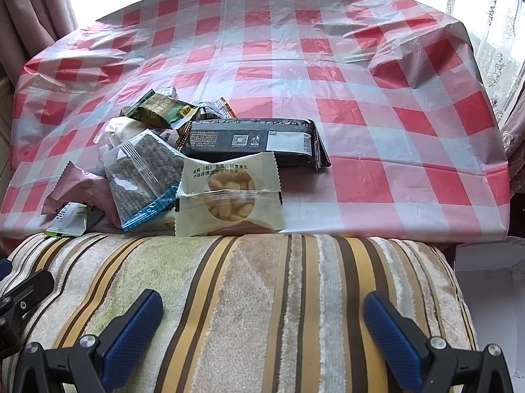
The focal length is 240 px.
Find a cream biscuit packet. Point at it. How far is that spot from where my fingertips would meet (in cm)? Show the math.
Where the fingertips would meet: at (264, 289), depth ≈ 12.9 cm
Cream biscuit packet: at (232, 197), depth ≈ 16.8 cm
Ahead = object depth - fingertip depth = 16.8 - 12.9 = 3.9 cm
Right of the fingertips ≈ -2.3 cm
Down from the fingertips ≈ -5.6 cm
Distance = √(ahead² + right² + down²) = √(3.9² + (-2.3)² + (-5.6)²) = 7.2 cm
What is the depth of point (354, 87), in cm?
28.8
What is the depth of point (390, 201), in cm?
19.3
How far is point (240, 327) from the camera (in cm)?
9.6
